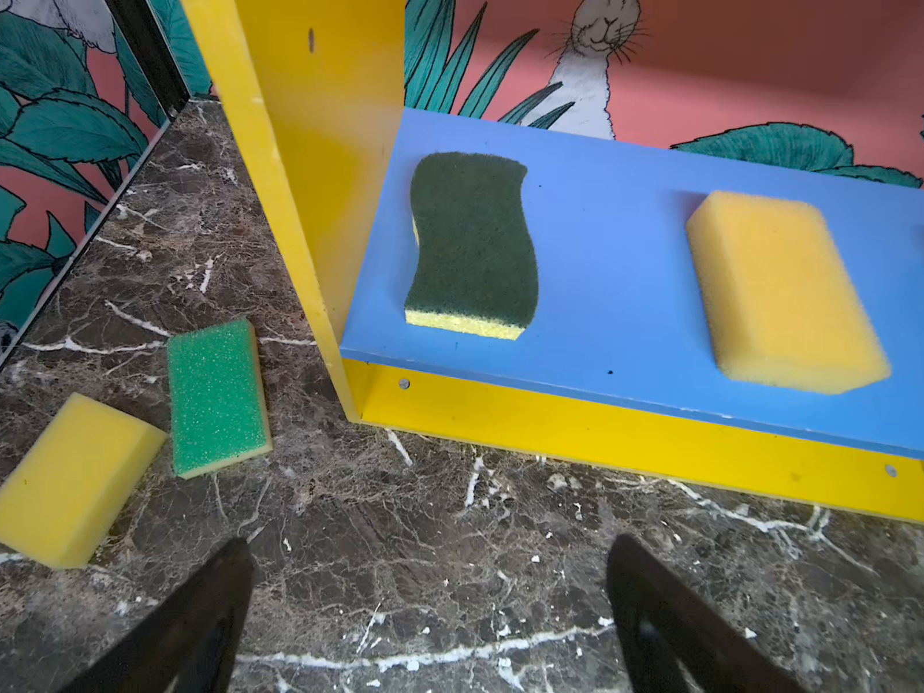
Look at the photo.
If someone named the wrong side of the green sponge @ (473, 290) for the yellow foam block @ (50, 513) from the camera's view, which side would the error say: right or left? right
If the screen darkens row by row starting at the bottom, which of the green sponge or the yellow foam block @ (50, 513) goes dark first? the yellow foam block
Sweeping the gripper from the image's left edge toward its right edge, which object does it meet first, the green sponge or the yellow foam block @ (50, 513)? the yellow foam block
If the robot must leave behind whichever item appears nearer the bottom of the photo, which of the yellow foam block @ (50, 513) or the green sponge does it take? the green sponge
